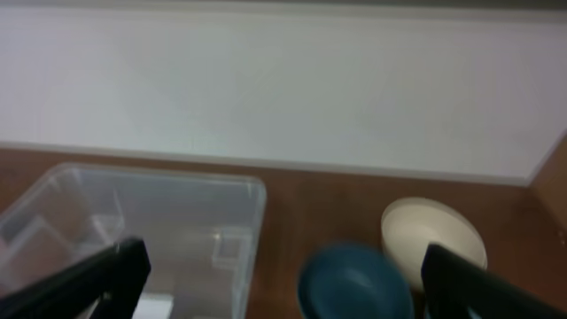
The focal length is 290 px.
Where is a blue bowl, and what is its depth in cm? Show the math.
Position in the image: (353, 287)
Opposite edges: (299, 281), (404, 281)
Apparent span = 404 − 299 = 105 px
Physical span ≈ 16.0 cm
Distance = focal length × physical span ÷ apparent span = 290 × 16.0 ÷ 105 = 44.2 cm
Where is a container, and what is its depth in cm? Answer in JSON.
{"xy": [91, 205], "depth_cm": 56.3}
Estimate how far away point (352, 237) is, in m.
0.56
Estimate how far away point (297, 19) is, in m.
0.51
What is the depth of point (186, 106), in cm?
64.6
